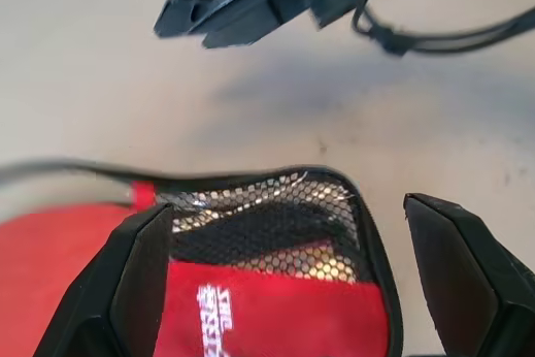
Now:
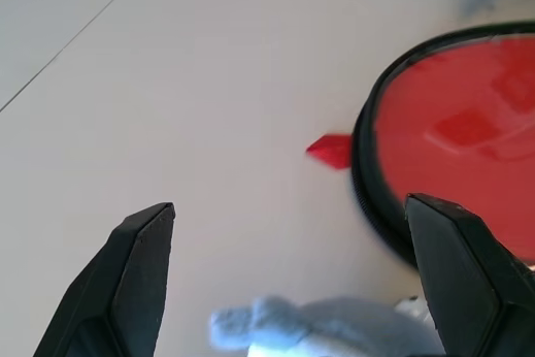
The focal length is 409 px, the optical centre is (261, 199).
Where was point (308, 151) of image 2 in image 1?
hidden
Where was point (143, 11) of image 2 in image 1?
out of view
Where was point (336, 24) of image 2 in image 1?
[182, 140]
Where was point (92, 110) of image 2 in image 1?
out of view
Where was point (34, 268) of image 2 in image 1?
out of view
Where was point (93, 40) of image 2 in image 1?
out of view
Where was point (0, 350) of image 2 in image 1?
out of view
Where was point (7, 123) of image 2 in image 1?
out of view
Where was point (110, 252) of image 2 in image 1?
on the gripper
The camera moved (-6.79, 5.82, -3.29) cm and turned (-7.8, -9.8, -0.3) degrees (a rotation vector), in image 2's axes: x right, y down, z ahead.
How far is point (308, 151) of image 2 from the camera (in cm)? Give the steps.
In image 1: hidden, so can't triangulate
Estimated depth ≈ 26.6 cm
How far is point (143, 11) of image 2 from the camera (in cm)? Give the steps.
In image 1: out of view, so can't triangulate
Estimated depth ≈ 41.3 cm
